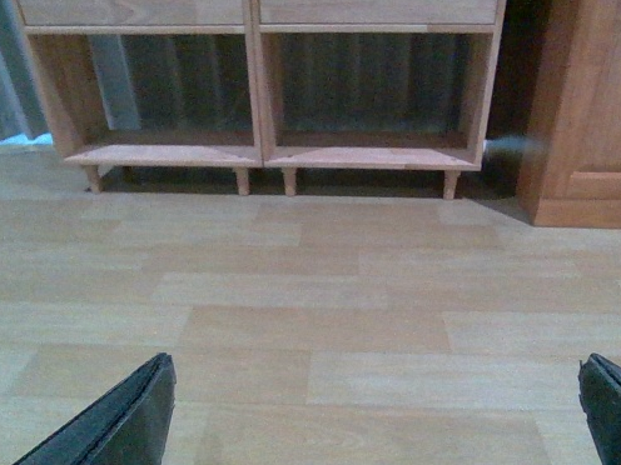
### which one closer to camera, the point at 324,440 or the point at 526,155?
the point at 324,440

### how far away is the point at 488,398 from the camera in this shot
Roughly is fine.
755 mm

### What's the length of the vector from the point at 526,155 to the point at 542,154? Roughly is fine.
87 mm

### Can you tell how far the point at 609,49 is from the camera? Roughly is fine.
1038 mm

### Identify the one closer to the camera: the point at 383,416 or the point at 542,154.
the point at 383,416

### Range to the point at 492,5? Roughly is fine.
1151 mm

